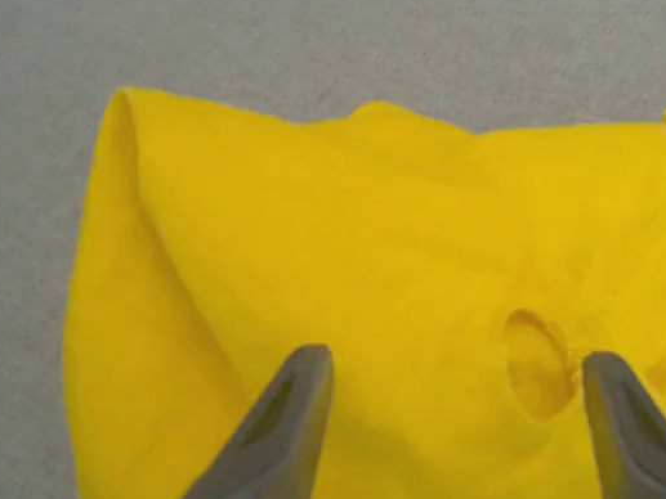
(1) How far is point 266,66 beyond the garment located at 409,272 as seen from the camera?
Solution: 14.0 cm more distance.
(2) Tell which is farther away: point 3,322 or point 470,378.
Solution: Point 3,322, by depth.
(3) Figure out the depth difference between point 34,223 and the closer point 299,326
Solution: Point 34,223 is 11.3 cm farther back.
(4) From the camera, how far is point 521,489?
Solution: The camera is 11.9 cm from point 521,489.
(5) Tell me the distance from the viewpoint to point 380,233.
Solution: About 13.5 cm from the camera.
